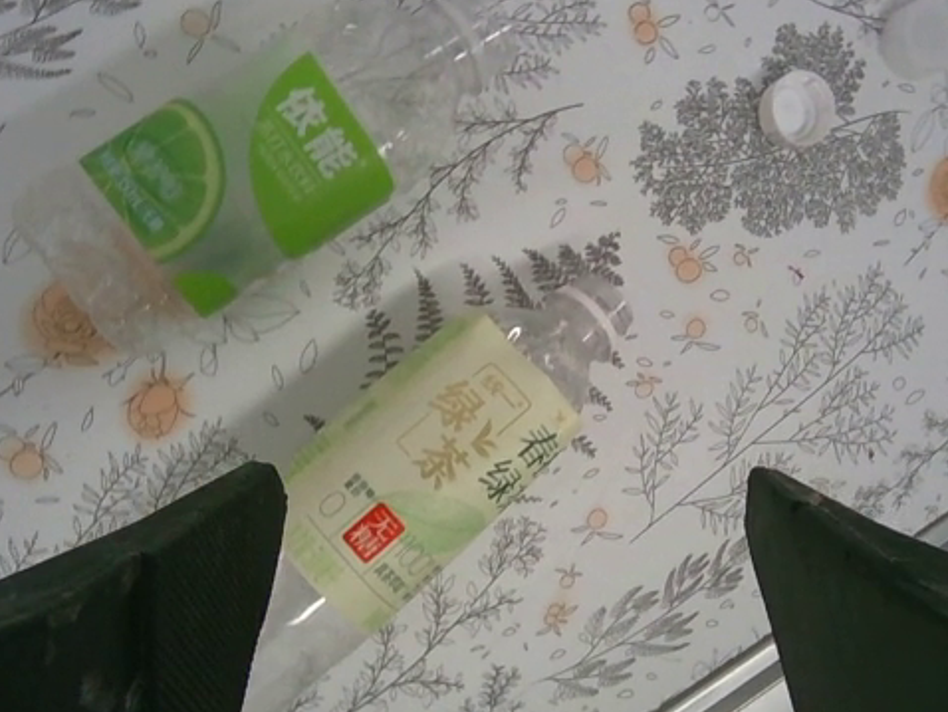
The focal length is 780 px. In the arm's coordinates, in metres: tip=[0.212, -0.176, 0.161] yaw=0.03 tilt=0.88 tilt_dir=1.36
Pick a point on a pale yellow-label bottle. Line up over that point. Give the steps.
Pale yellow-label bottle: pixel (435, 463)
Where the gripper would land: (429, 436)
Error right in the image ≈ 0.002 m
Error up in the image ≈ -0.008 m
Image right, in the arm's axes = (cos(yaw), sin(yaw)) = (cos(0.03), sin(0.03)) = (1.000, 0.030)
Image up, in the arm's axes = (-sin(yaw), cos(yaw)) = (-0.030, 1.000)
Move = error right * image right + error up * image up = 0.002 * (1.000, 0.030) + (-0.008) * (-0.030, 1.000) = (0.002, -0.008) m
Target = tip + move = (0.212, -0.176) + (0.002, -0.008) = (0.214, -0.184) m
Length of the move = sqrt(0.002^2 + (-0.008)^2) = 0.008 m
Lined up before moving (within 0.02 m)? 0.008 < 0.02, so yes
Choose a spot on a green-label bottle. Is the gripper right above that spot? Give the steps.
Green-label bottle: pixel (244, 151)
Where the gripper would land: (429, 436)
Error right in the image ≈ -0.054 m
Error up in the image ≈ 0.084 m
Image right, in the arm's axes = (cos(yaw), sin(yaw)) = (cos(0.03), sin(0.03)) = (1.000, 0.030)
Image up, in the arm's axes = (-sin(yaw), cos(yaw)) = (-0.030, 1.000)
Move = error right * image right + error up * image up = -0.054 * (1.000, 0.030) + 0.084 * (-0.030, 1.000) = (-0.057, 0.082) m
Target = tip + move = (0.212, -0.176) + (-0.057, 0.082) = (0.155, -0.094) m
Length of the move = sqrt((-0.057)^2 + 0.082^2) = 0.100 m
Lined up (within 0.02 m)? 0.100 >= 0.02, so no
